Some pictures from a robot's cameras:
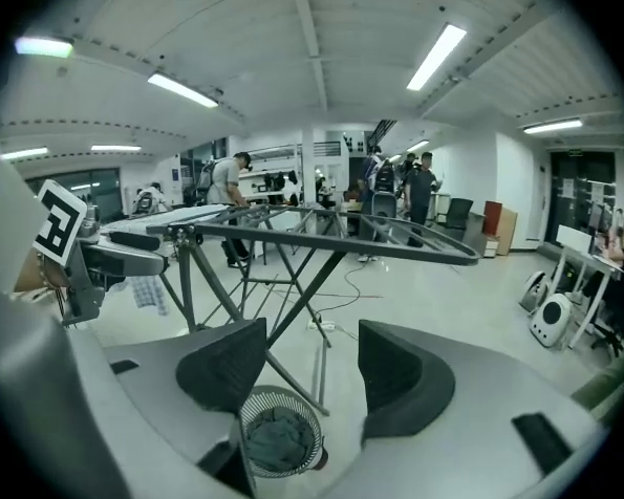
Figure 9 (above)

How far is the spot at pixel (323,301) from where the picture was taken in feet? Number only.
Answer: 4.7
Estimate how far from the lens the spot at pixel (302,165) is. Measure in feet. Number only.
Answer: 10.3
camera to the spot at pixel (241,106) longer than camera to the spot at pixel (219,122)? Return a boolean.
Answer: False
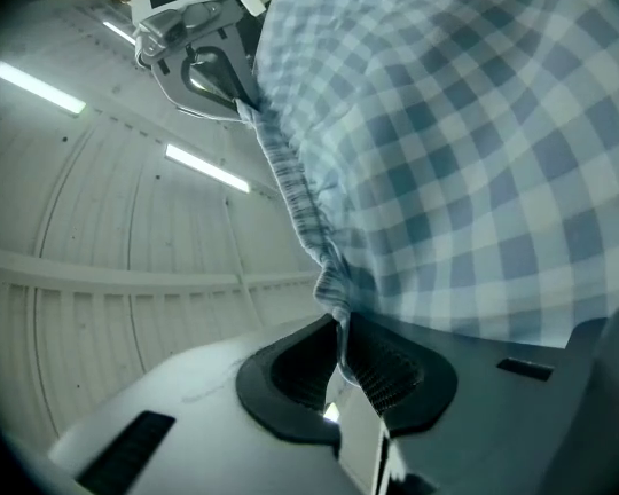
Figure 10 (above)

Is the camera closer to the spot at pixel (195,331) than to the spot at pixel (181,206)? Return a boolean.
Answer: True
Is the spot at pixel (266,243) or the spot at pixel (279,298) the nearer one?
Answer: spot at pixel (279,298)
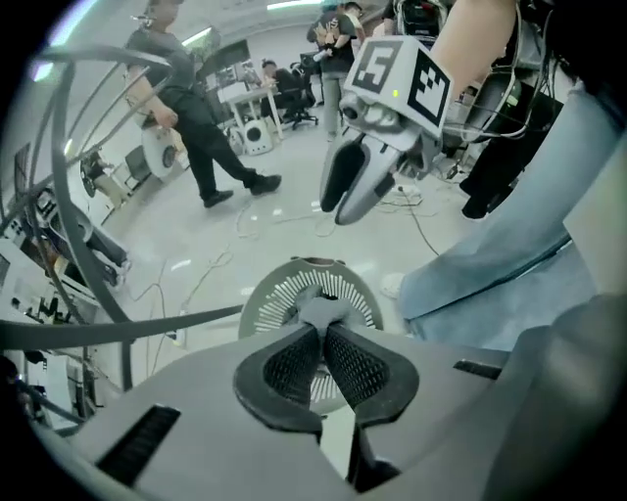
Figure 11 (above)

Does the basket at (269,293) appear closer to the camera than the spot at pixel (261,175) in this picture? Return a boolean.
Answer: True
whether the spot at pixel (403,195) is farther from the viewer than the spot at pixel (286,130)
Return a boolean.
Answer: False
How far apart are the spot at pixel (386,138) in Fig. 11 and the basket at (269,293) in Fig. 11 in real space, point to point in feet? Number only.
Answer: 1.4
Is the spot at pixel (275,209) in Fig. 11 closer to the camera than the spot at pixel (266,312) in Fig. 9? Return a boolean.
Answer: True
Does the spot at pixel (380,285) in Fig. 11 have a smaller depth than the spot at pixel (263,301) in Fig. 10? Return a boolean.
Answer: True
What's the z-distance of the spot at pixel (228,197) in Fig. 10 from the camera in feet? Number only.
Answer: 8.6
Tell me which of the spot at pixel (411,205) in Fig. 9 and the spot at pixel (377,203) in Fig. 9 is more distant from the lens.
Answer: spot at pixel (411,205) in Fig. 9
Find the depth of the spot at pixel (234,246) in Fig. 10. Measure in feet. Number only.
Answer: 7.4
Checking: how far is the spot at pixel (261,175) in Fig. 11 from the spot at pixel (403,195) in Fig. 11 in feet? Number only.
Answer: 3.4
